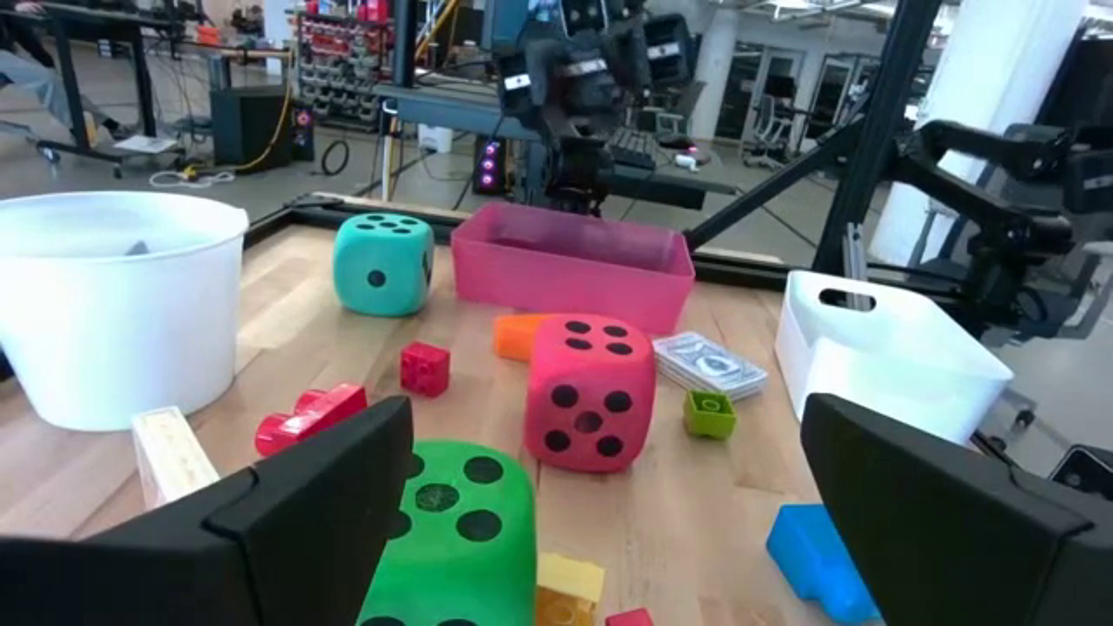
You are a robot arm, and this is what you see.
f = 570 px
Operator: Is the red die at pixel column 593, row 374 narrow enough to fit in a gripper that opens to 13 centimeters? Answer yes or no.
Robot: Yes
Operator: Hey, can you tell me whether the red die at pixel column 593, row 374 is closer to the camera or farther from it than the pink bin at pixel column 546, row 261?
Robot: closer
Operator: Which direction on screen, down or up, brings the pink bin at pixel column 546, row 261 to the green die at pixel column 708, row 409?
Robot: down
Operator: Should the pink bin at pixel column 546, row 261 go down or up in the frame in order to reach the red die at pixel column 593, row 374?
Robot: down
